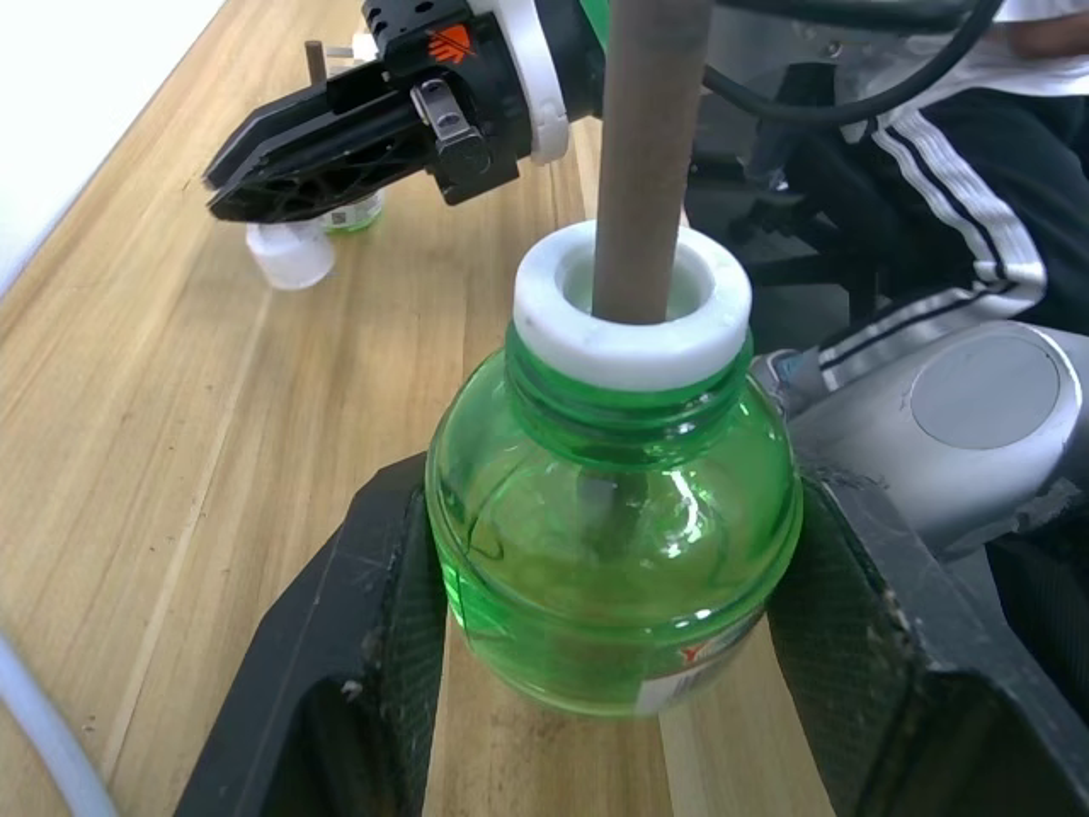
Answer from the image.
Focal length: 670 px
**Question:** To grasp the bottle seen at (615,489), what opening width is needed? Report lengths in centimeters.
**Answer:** 4.0 cm.

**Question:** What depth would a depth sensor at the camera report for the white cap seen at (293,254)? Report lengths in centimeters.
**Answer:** 23.4 cm.

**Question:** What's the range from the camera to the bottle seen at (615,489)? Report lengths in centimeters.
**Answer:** 6.6 cm.

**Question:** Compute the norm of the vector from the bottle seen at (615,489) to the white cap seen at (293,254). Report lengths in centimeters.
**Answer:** 20.2 cm.

